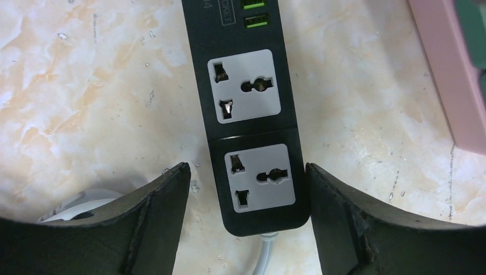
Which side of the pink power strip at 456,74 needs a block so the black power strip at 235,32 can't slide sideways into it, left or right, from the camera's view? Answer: left
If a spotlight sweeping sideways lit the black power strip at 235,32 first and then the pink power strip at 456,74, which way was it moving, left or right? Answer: right
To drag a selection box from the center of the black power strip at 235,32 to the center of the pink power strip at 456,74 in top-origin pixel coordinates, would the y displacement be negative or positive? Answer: positive
